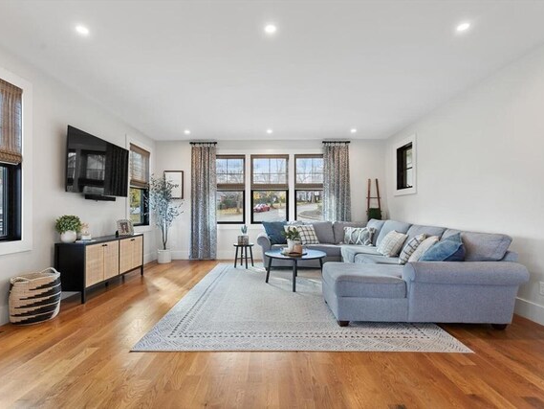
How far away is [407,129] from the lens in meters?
5.68

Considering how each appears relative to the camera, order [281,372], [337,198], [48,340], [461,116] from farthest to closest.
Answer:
[337,198], [461,116], [48,340], [281,372]

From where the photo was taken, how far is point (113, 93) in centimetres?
398

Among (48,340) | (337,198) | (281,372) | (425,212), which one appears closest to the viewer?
(281,372)

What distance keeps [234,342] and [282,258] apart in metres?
1.81

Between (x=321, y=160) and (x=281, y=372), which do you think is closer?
(x=281, y=372)

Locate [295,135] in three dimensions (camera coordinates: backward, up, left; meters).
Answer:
(-6.29, 1.44, -0.49)

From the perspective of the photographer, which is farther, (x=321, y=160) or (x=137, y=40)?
(x=321, y=160)

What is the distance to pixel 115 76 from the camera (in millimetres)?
3461

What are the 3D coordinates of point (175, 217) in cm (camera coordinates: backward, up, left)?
(-654, -29, 212)

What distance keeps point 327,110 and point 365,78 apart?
116 centimetres

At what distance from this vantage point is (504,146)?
11.1 feet

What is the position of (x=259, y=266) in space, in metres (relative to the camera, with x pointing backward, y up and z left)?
(-5.68, -1.17, 0.24)

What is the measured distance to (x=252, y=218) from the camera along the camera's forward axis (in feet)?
22.1

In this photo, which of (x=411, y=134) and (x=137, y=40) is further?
(x=411, y=134)

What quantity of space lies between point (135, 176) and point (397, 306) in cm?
498

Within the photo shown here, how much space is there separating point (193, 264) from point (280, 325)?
3437 millimetres

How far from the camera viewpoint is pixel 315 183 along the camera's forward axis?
6709 mm

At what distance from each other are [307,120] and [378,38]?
8.13 feet

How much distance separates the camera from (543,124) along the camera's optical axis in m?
2.95

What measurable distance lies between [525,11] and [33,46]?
430 centimetres

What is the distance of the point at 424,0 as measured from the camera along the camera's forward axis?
2.26m

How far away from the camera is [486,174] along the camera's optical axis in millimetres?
3653
